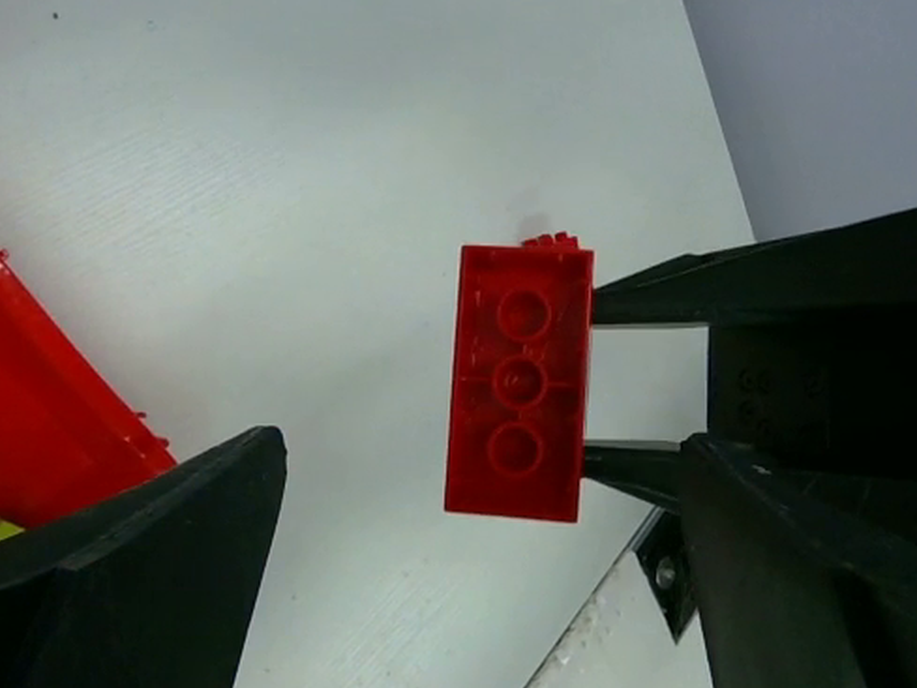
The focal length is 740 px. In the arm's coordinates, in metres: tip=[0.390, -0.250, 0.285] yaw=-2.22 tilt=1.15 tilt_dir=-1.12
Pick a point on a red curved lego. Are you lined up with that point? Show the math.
Red curved lego: at (520, 368)
Spot straight below the gripper: (148, 426)
Error right in the picture: about 0.020 m
Error up in the picture: about 0.017 m
Picture right, in the arm's axes = (cos(yaw), sin(yaw)) = (cos(-2.22), sin(-2.22)) = (-0.605, -0.797)
Picture up, in the arm's axes = (-sin(yaw), cos(yaw)) = (0.797, -0.605)
Move = error right * picture right + error up * picture up = 0.020 * (-0.605, -0.797) + 0.017 * (0.797, -0.605) = (0.001, -0.026) m
New position = tip + move = (0.390, -0.250) + (0.001, -0.026) = (0.391, -0.276) m
Distance to move = sqrt(0.001^2 + (-0.026)^2) = 0.026 m
Lined up (within 0.02 m)? 0.026 >= 0.02, so no
